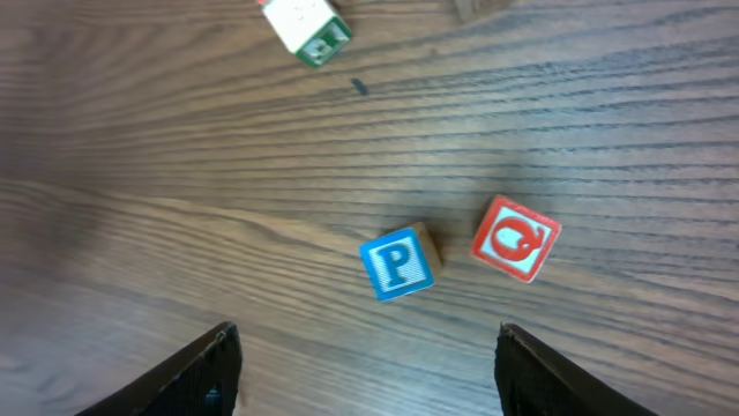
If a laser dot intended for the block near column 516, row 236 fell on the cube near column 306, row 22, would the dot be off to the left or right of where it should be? left
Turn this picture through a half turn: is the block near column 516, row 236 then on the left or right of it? left
